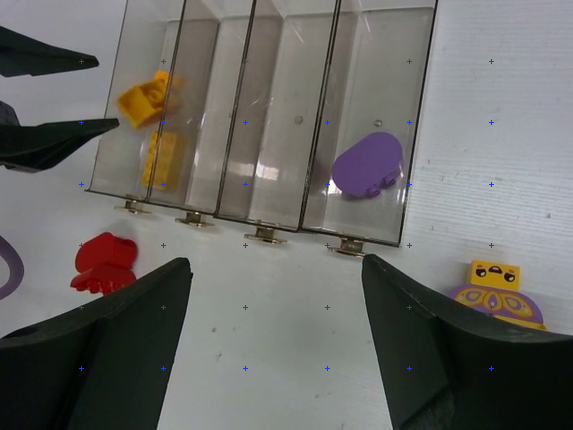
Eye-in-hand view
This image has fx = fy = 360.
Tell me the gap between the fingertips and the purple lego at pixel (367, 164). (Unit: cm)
17.8
